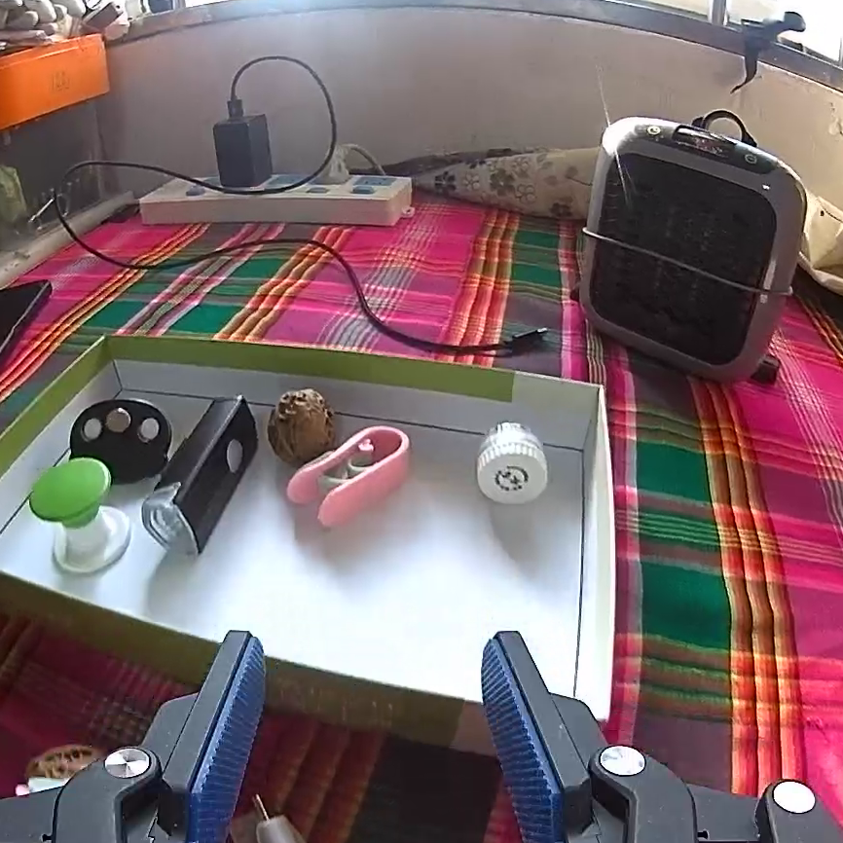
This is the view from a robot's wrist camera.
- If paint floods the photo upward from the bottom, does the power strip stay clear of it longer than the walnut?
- Yes.
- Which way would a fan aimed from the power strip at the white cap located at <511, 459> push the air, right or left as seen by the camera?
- Right.
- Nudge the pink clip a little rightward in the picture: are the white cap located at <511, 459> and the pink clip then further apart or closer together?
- Closer together.
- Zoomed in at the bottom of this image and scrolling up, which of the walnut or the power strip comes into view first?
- The walnut.
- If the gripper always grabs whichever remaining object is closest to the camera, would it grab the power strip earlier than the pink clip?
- No.
